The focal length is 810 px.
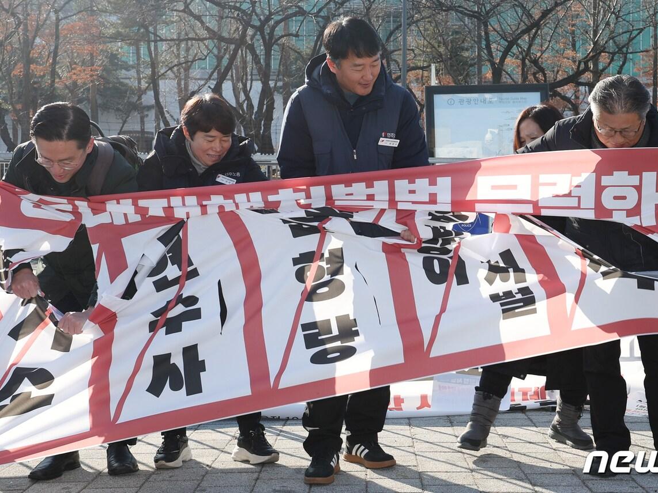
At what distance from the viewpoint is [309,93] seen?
4.00m

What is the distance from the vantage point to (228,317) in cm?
370

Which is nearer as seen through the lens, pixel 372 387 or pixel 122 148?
pixel 372 387

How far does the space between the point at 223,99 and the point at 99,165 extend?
0.68 metres

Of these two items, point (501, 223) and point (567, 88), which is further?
point (567, 88)

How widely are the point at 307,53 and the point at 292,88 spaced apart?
1.33 metres

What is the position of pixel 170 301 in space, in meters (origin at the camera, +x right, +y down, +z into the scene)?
(-0.72, 0.25, 3.72)

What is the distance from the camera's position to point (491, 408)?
422 centimetres

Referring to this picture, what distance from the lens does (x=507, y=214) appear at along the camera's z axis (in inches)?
151

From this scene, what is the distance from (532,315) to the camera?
361cm

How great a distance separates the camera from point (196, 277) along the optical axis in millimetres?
3767

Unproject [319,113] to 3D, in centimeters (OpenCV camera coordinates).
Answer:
(-5, -66, 397)

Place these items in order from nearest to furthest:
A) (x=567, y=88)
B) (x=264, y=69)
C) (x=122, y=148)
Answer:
(x=122, y=148)
(x=264, y=69)
(x=567, y=88)

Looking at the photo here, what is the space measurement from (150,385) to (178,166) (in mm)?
1085

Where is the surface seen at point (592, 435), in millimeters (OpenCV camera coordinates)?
(1409, 1010, 4281)

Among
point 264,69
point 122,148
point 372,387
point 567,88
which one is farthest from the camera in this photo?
point 567,88

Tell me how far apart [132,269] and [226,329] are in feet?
1.74

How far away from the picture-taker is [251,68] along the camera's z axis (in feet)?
84.2

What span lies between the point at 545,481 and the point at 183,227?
207 centimetres

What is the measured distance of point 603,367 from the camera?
3.80 metres

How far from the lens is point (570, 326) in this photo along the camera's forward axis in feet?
11.6

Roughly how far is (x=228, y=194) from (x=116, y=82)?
99.5 feet

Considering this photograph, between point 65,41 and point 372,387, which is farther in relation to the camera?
point 65,41
